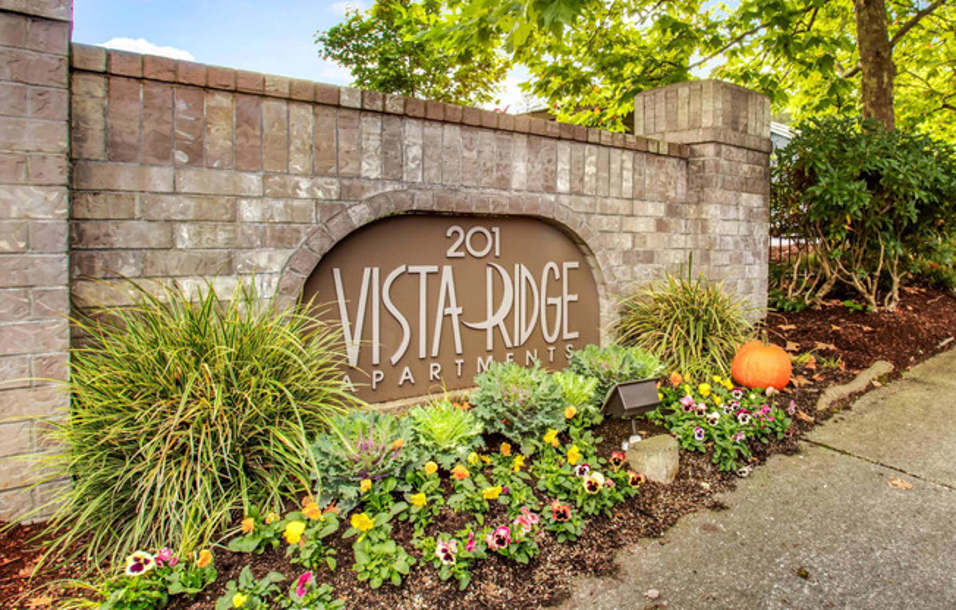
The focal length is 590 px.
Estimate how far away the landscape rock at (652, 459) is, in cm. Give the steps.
Edges: (626, 458), (679, 458)
Real size ≈ 27.1 cm
Size in the image = 679 - 626 = 53 px
Depth = focal length * real size / size in the image = 590 * 27.1 / 53 = 301.7 cm
